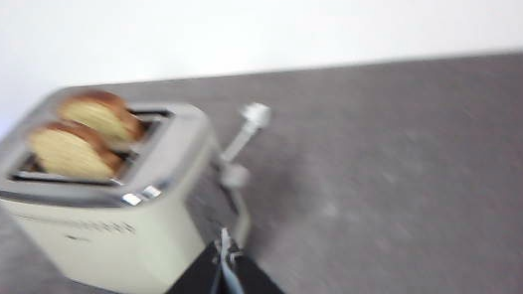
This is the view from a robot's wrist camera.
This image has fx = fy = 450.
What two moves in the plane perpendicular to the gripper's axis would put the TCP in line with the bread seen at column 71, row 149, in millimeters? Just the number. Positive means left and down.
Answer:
[155, 78]
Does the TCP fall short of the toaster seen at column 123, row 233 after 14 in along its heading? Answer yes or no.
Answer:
no
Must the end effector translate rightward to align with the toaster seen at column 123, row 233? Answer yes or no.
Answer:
no
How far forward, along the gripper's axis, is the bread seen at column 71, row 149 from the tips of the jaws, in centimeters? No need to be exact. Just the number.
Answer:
33
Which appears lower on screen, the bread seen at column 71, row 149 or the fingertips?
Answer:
the fingertips
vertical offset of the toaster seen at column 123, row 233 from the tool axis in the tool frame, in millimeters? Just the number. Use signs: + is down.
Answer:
147
